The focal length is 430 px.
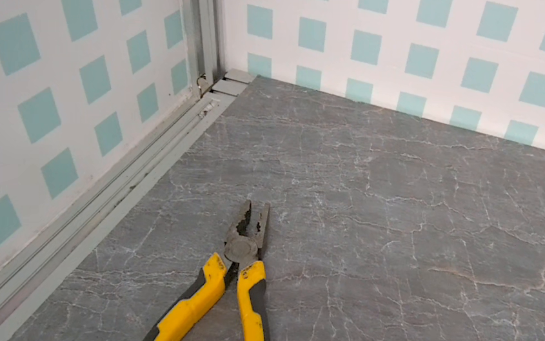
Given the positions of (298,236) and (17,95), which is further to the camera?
(17,95)

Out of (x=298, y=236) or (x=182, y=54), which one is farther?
(x=182, y=54)

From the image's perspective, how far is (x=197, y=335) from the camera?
0.24 meters

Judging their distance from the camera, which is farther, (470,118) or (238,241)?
(470,118)

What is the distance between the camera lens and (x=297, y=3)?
1.496 ft

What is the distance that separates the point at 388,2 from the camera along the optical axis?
0.42 m

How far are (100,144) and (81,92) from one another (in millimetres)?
50

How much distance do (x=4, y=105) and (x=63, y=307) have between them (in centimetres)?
14.0

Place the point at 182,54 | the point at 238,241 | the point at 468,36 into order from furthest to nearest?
the point at 182,54
the point at 468,36
the point at 238,241

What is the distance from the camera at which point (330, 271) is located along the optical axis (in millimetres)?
273

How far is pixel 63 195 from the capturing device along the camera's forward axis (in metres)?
0.38

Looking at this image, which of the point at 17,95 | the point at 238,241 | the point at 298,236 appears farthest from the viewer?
the point at 17,95

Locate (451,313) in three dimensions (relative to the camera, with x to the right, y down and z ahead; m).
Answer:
(0.111, 0.083, 0.248)

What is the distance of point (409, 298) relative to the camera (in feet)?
0.84

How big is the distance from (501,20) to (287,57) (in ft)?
0.72

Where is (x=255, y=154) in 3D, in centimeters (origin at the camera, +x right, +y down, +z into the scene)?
(-1.0, -1.1, 36.6)

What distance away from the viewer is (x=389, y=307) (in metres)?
0.25

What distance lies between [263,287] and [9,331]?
132 millimetres

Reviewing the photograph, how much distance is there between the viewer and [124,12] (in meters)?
0.40

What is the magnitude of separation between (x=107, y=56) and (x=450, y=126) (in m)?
0.32

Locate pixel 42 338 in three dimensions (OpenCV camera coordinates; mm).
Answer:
(-117, 83, 238)

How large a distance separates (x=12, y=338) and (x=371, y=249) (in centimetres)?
20.9

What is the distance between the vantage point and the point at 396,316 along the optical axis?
0.809ft
